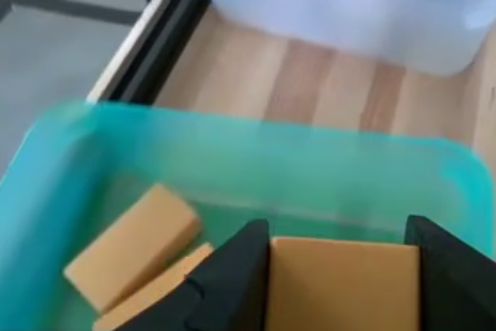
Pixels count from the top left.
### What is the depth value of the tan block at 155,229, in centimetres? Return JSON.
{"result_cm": 22.2}

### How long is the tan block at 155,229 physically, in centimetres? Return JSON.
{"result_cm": 6.0}

